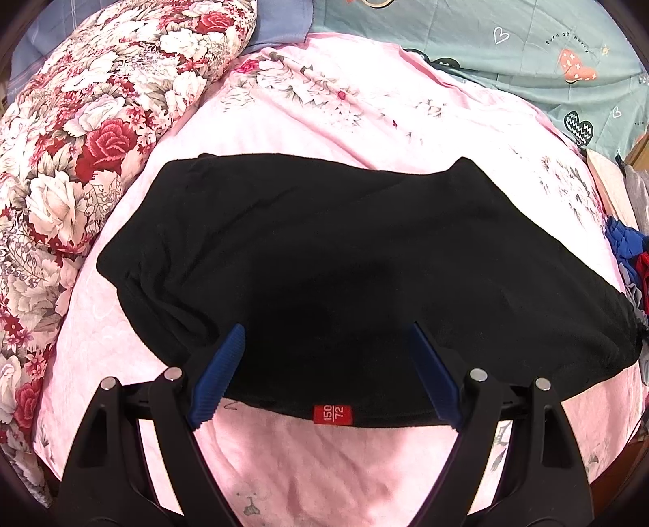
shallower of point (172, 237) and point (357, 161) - Point (172, 237).
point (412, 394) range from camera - 12.9 centimetres.
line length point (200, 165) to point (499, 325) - 28.0 centimetres.
